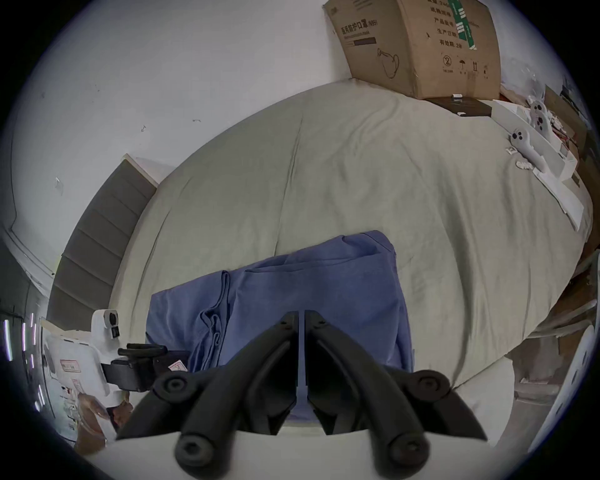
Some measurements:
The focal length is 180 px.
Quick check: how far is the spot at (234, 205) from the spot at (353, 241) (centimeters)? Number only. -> 25.9
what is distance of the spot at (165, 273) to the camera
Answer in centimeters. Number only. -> 33.8
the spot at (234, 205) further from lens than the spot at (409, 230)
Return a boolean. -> true
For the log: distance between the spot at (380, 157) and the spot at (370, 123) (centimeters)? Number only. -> 14.7
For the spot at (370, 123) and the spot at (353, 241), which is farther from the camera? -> spot at (370, 123)
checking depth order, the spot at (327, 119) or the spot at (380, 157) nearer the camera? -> spot at (380, 157)
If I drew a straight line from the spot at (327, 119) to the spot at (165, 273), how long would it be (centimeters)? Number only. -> 57.5
